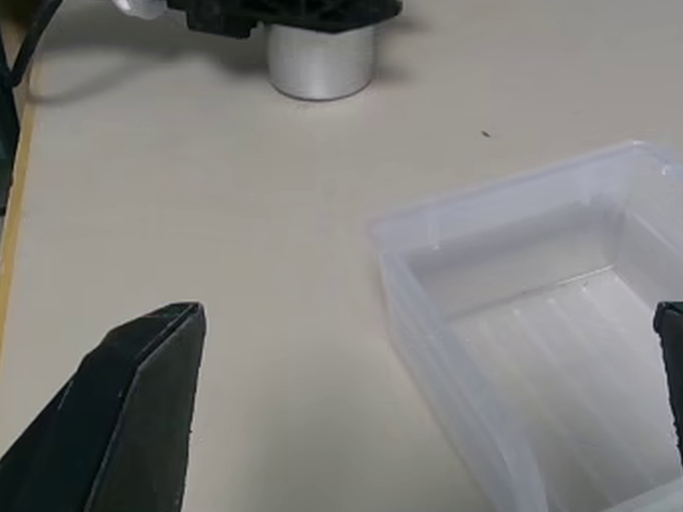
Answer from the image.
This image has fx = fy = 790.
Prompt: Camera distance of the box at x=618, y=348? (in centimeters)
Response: About 23.4 cm.

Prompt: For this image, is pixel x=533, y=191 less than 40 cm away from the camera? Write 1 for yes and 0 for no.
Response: 1

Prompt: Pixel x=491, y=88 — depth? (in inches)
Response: About 15.0 in.

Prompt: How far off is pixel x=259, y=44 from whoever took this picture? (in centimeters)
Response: About 43.7 cm.

